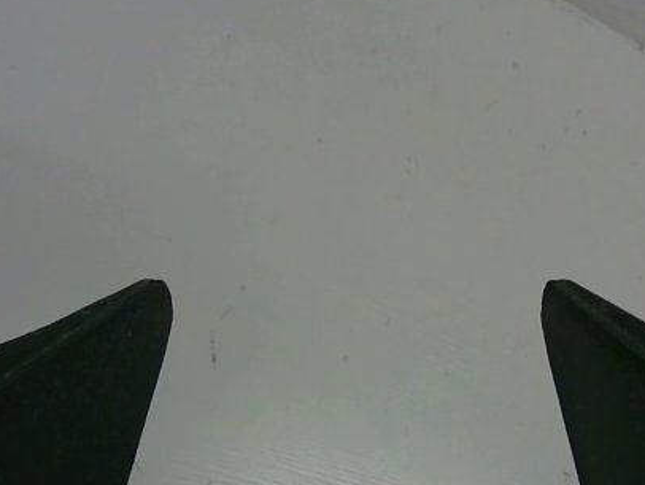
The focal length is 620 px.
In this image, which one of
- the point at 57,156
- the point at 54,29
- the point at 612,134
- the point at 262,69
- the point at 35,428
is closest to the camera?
the point at 35,428

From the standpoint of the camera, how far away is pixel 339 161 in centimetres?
53.3

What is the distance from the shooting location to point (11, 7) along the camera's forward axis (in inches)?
19.23

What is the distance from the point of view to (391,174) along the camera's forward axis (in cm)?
54.7

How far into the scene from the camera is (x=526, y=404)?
49.6 cm

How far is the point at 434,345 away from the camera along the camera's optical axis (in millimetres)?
490

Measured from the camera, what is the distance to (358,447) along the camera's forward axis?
1.437 feet

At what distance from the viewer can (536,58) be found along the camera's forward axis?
686 millimetres

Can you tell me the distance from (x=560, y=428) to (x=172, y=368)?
31.2 centimetres

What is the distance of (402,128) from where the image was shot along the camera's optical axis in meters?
0.574

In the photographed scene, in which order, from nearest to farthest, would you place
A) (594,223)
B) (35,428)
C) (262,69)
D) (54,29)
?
(35,428) → (54,29) → (262,69) → (594,223)

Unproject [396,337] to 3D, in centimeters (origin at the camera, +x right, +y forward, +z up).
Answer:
(5.8, 48.2, -7.4)

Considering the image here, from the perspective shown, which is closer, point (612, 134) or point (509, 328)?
point (509, 328)

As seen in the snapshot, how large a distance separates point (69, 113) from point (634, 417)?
0.458m

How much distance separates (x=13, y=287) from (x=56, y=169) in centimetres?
8.9

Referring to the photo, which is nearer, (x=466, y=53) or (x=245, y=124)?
(x=245, y=124)

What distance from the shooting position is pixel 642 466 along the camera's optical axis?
0.091 m

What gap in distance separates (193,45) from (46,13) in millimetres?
111

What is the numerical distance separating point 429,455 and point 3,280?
31.1 centimetres

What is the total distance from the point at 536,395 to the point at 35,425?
47.1cm

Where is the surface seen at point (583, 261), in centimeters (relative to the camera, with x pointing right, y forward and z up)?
(25.4, 58.3, -1.9)

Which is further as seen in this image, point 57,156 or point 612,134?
point 612,134

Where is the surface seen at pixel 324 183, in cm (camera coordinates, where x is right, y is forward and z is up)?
(0.3, 51.9, 4.9)
